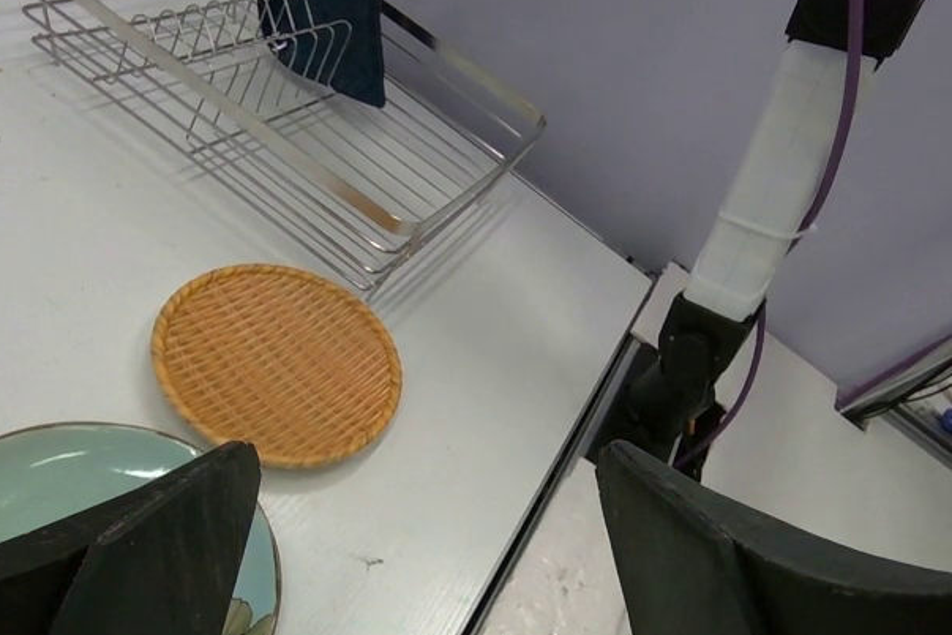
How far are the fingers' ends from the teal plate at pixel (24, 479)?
29.9 cm
